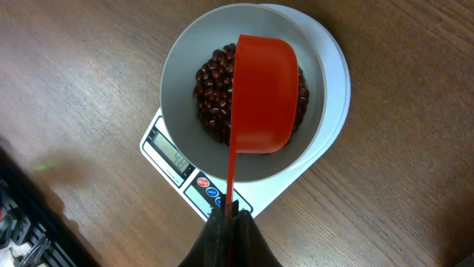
[request] Which half of the frame is the better place to drop a tool that must not touch the display, right or left?
[reply] Right.
[request] Panning which way, left or right, would be a mistake if you want the display centred in the shot?
[reply] Right.
